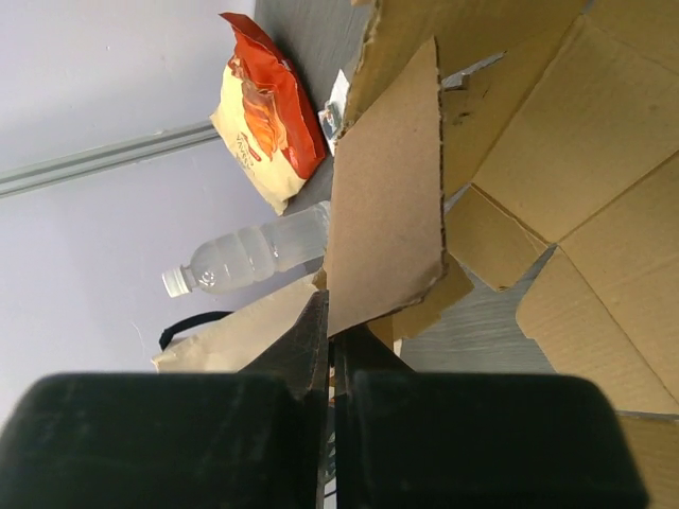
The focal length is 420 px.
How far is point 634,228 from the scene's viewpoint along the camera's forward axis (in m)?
0.17

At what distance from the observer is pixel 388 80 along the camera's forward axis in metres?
0.10

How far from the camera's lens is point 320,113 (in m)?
0.41

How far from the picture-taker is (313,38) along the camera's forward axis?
38.8 centimetres

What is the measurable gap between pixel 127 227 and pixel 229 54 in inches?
13.36

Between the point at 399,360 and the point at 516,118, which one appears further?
the point at 516,118

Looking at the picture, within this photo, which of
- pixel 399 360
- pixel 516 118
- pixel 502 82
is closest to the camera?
pixel 399 360

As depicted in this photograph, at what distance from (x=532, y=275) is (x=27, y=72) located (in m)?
0.59

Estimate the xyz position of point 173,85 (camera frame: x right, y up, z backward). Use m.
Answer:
(-0.252, 0.253, -0.619)

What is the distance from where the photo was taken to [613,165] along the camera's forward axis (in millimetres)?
170

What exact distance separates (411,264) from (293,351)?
0.03 meters

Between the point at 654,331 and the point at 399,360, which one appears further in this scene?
the point at 654,331

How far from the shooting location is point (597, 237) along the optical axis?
0.19 metres

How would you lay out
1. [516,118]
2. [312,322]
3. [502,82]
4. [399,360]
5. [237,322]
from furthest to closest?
1. [237,322]
2. [516,118]
3. [502,82]
4. [312,322]
5. [399,360]

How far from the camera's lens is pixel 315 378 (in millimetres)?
77

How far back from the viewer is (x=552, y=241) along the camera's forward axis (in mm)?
209

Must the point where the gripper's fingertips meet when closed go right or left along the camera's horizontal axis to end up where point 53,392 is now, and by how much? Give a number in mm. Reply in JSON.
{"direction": "left", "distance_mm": 21}

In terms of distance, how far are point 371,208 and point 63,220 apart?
0.76 m

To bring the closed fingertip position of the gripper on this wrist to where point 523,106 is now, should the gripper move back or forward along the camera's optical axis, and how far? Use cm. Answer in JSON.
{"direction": "forward", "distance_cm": 3.3}

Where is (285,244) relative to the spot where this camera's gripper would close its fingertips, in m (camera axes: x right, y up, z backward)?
(-0.059, 0.029, -0.314)

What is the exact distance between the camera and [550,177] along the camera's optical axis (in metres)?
0.19

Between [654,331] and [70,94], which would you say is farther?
[70,94]

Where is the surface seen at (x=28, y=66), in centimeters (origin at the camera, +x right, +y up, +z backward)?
(-36.5, 21.9, -47.9)

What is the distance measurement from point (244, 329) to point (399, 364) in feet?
1.41

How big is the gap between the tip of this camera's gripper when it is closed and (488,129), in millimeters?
107

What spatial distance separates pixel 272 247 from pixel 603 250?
1.101 ft

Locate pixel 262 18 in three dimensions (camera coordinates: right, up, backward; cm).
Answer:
(-9.2, 27.6, -48.2)
